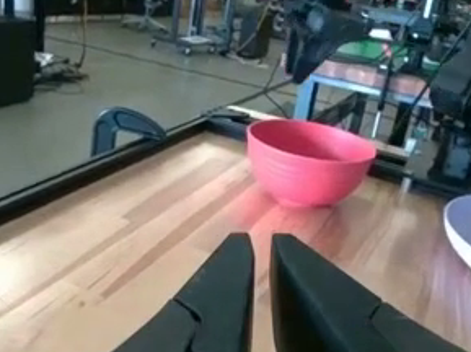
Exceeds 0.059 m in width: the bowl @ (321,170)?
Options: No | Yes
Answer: Yes
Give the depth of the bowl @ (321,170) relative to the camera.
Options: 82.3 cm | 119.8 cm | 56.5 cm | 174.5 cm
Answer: 56.5 cm
